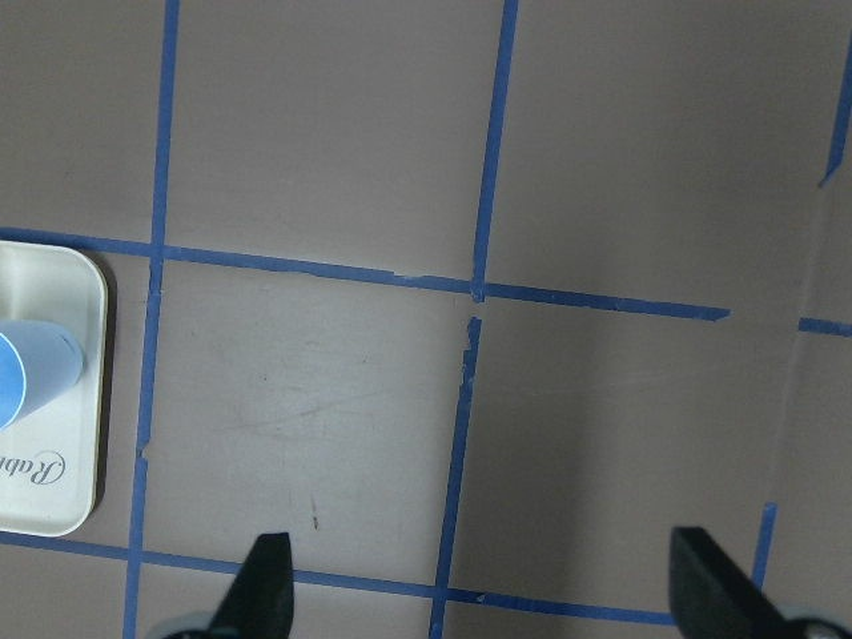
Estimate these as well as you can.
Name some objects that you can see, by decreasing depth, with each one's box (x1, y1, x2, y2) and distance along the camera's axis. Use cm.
- white tray: [0, 241, 106, 536]; 47.8 cm
- light blue cup: [0, 321, 84, 430]; 40.7 cm

